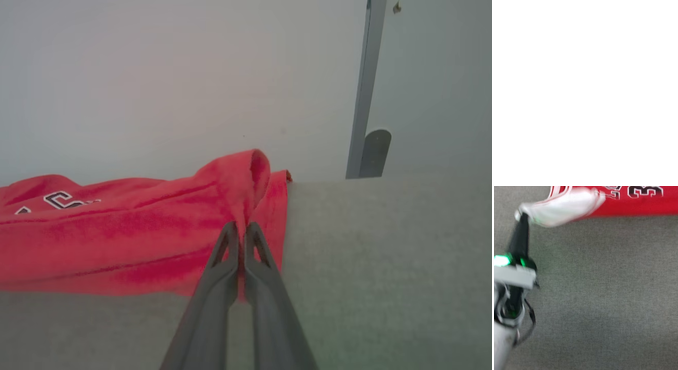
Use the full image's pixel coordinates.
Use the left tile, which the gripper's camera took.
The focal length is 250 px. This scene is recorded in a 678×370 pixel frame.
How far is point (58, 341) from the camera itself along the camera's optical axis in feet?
0.559

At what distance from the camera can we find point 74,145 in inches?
18.07

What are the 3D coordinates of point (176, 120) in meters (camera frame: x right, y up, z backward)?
(-0.113, 0.103, -0.406)

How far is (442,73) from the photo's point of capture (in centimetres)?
39.6

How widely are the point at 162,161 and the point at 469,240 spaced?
43.8 cm

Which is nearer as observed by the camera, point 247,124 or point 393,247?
point 393,247

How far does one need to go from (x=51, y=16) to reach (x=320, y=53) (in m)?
0.345

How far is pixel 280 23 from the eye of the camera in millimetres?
297

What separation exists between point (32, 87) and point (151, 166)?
22.0cm

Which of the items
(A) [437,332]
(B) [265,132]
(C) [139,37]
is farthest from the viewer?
(B) [265,132]

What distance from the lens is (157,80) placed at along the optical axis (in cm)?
35.9

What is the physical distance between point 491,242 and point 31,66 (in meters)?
0.561

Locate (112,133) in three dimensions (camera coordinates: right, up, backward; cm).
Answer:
(-23.2, 9.0, -43.3)

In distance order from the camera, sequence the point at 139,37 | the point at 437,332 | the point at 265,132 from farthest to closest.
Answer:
the point at 265,132
the point at 139,37
the point at 437,332

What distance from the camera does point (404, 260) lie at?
17.8cm

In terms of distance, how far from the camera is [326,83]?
0.354 m

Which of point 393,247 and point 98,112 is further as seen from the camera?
point 98,112

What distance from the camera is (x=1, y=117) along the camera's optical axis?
0.422 m

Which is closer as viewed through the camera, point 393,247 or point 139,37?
point 393,247

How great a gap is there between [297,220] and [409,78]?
34.3 centimetres

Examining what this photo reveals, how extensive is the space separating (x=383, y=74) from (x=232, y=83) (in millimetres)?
235

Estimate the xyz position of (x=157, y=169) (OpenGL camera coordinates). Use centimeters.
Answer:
(-17.2, 3.0, -48.6)

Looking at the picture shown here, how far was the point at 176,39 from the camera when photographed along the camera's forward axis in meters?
0.316
